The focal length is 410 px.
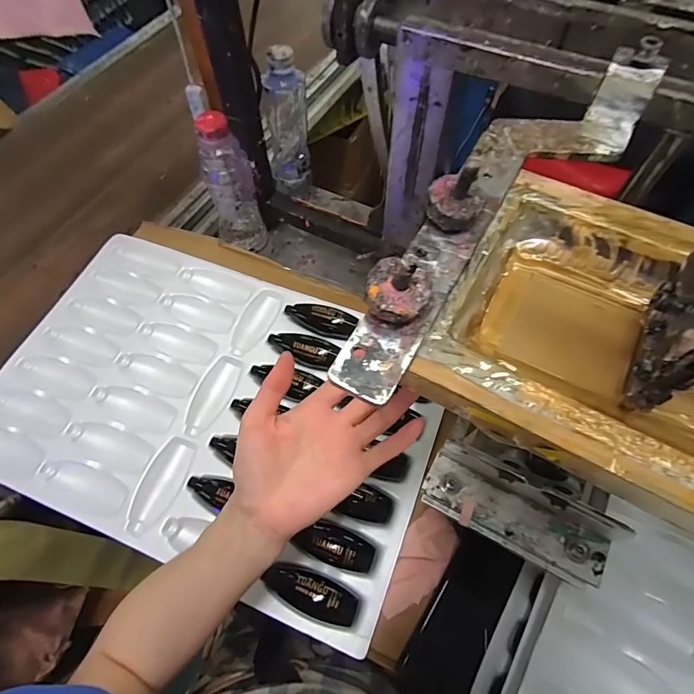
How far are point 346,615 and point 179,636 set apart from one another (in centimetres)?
15.5

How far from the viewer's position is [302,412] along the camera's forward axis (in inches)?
11.46

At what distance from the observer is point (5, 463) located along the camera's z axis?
0.482 m

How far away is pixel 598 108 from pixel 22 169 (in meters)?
1.026

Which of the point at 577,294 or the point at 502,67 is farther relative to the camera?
the point at 502,67

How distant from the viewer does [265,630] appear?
55.5 cm

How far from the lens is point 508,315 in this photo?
0.794 feet

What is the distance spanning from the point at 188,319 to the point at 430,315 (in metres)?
0.446

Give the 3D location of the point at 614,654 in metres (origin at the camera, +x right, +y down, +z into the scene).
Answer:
(0.210, 0.243, 0.314)

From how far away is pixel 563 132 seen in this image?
0.276 meters

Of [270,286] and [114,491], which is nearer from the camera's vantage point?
[114,491]

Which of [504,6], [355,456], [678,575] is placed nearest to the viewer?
[355,456]

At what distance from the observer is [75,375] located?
0.528 meters

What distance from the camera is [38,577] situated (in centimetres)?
71.9

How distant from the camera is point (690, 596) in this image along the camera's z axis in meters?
0.335

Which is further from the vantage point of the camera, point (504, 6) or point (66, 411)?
point (66, 411)

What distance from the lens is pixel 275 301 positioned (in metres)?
0.585

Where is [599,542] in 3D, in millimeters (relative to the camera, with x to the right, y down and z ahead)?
(187, 147, 302)

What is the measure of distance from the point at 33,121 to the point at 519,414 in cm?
118.8

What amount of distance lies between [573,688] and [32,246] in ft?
3.172

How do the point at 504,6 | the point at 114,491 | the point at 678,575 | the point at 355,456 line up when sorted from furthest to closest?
the point at 114,491, the point at 678,575, the point at 504,6, the point at 355,456

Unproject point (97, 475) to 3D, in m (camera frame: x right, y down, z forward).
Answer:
(-0.294, 0.153, 0.475)

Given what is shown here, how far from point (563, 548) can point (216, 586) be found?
0.843 feet
